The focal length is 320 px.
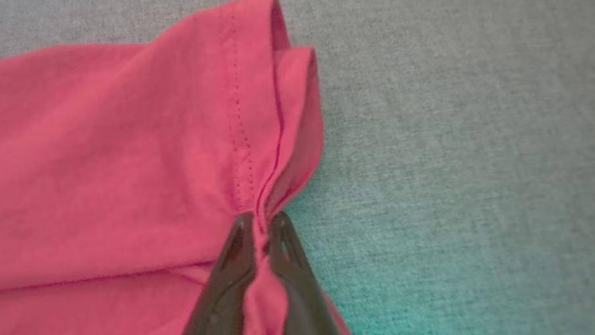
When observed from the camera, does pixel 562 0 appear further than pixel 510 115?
Yes

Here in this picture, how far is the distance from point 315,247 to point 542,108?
0.095 m

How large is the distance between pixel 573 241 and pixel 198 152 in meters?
0.123

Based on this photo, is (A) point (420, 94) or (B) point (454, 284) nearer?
(B) point (454, 284)

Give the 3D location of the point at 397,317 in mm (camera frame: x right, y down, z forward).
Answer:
(30, 44, 95)

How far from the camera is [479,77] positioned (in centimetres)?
12.7

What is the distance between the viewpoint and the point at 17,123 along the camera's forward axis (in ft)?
0.338

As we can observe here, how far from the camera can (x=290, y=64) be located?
109 millimetres

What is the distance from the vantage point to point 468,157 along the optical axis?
4.52 inches

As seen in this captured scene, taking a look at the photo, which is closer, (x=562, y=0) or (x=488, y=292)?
(x=488, y=292)

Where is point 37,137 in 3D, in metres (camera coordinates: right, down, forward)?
(-0.088, -0.011, 0.099)

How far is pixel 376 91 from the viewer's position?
0.122 metres

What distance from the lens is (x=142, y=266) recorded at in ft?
0.294

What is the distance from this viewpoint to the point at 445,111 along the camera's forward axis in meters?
0.120

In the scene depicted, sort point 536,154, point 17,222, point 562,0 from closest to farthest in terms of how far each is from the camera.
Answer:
point 17,222 < point 536,154 < point 562,0

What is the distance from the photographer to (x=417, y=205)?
108mm

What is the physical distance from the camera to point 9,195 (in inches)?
3.56

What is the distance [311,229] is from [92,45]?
0.104m

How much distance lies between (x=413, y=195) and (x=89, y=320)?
0.357 ft

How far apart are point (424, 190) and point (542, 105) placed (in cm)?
5.6

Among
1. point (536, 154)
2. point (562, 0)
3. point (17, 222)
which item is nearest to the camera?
point (17, 222)

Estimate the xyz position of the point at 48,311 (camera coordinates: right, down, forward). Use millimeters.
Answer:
(-76, 44, 85)
